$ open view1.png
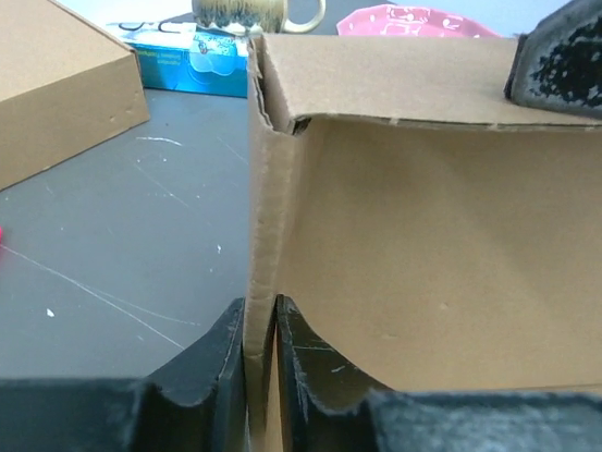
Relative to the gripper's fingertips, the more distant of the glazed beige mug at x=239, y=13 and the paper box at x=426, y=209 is the glazed beige mug.
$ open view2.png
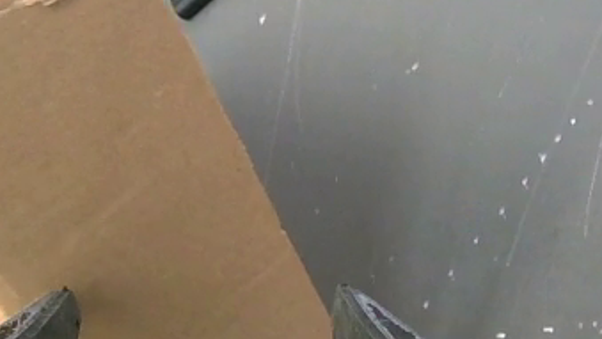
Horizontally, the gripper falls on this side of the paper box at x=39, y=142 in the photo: right
